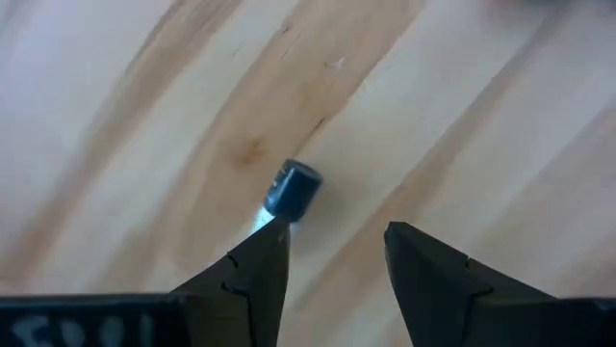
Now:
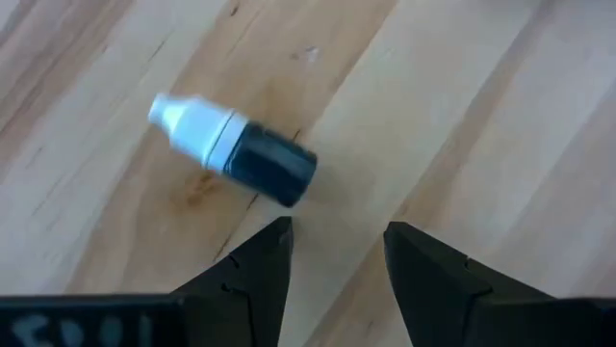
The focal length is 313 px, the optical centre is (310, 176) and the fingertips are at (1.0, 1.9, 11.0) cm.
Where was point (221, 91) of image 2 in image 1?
[272, 87]
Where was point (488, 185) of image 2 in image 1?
[477, 179]
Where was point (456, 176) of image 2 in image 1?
[448, 168]
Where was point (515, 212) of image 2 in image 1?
[502, 204]
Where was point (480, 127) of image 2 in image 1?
[473, 129]
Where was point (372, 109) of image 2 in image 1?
[381, 108]
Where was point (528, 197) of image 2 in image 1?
[514, 192]
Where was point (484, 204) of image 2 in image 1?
[472, 194]
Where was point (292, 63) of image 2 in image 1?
[323, 69]
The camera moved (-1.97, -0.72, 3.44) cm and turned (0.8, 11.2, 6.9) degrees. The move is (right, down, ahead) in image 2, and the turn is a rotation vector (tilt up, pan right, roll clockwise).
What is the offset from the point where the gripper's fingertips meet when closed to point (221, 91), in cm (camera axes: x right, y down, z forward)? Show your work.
In image 1: (272, 87)
Lens distortion: small
Corrected for the turn = (272, 87) rotated by (-0.8, -11.2, -6.9) degrees = (197, 97)
Shift in x = 197 - 221 = -24 px
Pixels from centre = 197 - 310 = -113 px
Depth = (focal length × move right - pixels from centre × move ahead) / shift = (313 × (-1.97) - (-113) × 3.44) / (-24) = (-616.61 - (-388.72)) / (-24) = -227.89 / (-24) = 9.5 cm
Right of the camera = (x - centre x) × depth / focal length = (221 - 310) × 9.5 / 313 = -2.7 cm
Down from the camera = (y - centre y) × depth / focal length = (91 - 176) × 9.5 / 313 = -2.6 cm
Offset = (right, down, depth) - fingertips = (-2.7, -2.6, 9.5) - (1.0, 1.9, 11.0) = (-3.7, -4.5, -1.5) cm
Would closing now pinch that exact spot? no
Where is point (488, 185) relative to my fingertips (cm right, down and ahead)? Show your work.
In image 1: (477, 179)
Lens distortion: small
Corrected for the turn = (477, 179) rotated by (-0.8, -11.2, -6.9) degrees = (405, 168)
Shift in x = 405 - 488 = -83 px
Pixels from centre = 405 - 310 = 95 px
Depth = (focal length × move right - pixels from centre × move ahead) / shift = (313 × (-1.97) - 95 × 3.44) / (-83) = (-616.61 - 326.8) / (-83) = -943.41 / (-83) = 11.4 cm
Right of the camera = (x - centre x) × depth / focal length = (488 - 310) × 11.4 / 313 = 6.5 cm
Down from the camera = (y - centre y) × depth / focal length = (185 - 176) × 11.4 / 313 = 0.3 cm
Offset = (right, down, depth) - fingertips = (6.5, 0.3, 11.4) - (1.0, 1.9, 11.0) = (5.5, -1.6, 0.4) cm
Would closing now pinch that exact spot? no
